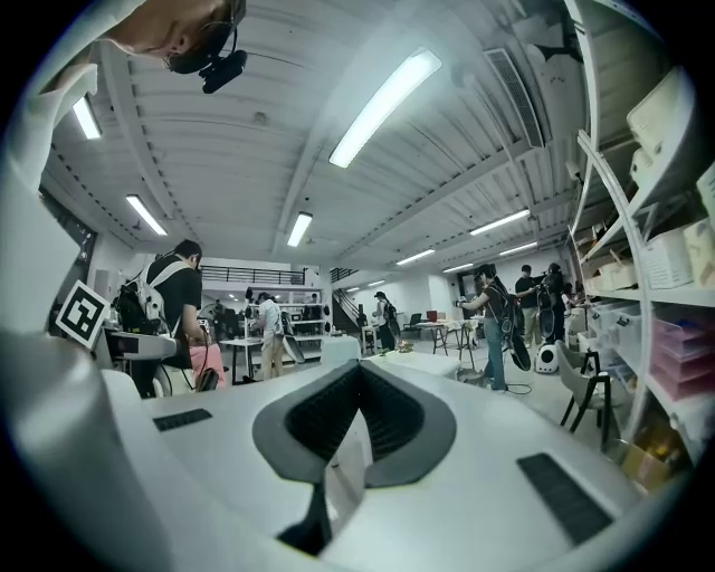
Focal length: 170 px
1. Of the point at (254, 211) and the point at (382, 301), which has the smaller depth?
The point at (254, 211) is closest.
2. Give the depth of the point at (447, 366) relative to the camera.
0.9 m, roughly.
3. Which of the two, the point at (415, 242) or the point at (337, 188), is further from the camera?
Looks like the point at (415, 242).
